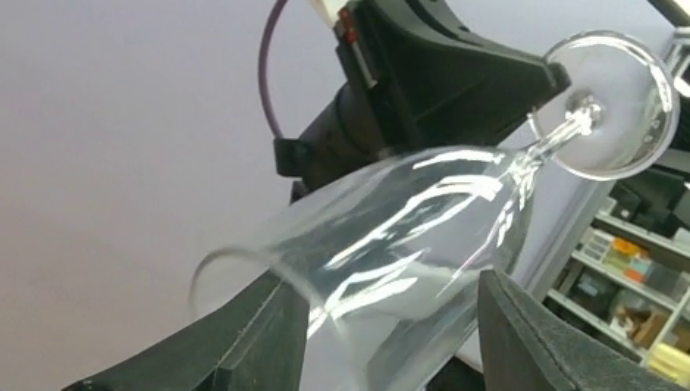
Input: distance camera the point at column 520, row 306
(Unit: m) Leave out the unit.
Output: 0.111
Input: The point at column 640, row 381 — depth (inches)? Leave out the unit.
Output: 3.1
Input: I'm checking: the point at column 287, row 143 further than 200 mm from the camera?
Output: Yes.
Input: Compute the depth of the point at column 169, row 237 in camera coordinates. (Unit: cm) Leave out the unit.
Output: 78.1
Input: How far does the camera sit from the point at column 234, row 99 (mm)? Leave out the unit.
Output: 759
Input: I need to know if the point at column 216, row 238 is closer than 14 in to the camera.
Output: No.
